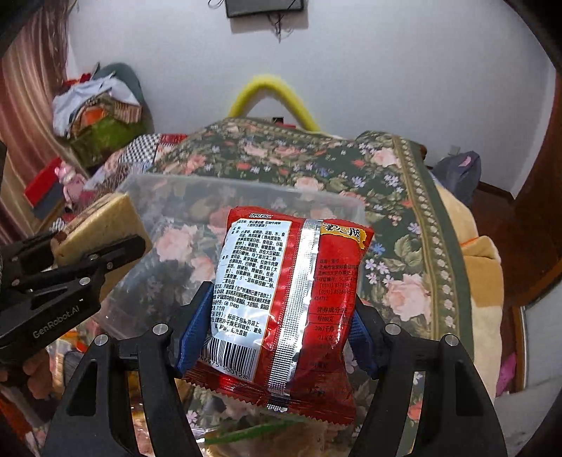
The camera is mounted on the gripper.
Of the box at [147, 186] and the biscuit block at [105, 225], which lies nearer to the camera?
Answer: biscuit block
Determine the distance from the biscuit block at [105, 225] to the box at [147, 186]. Give it in centimeters. Round it. Digits only.
Answer: 11
Has the red packet at [292, 298] got more than 5.1 cm of space between it and the camera? (yes/no)
Answer: Yes
Find which of the point at [263, 324] and the point at [177, 222] lies farther from the camera.
Answer: point at [177, 222]
Tell me how far into the scene the point at [354, 75] sits, measured from the camera. Give it in centimeters. Round it. Digits only.
Answer: 89
What is the distance between the point at [202, 96] and the red packet at [292, 298], measured point to point, in centimeters? Round it. Digits only.
Answer: 145
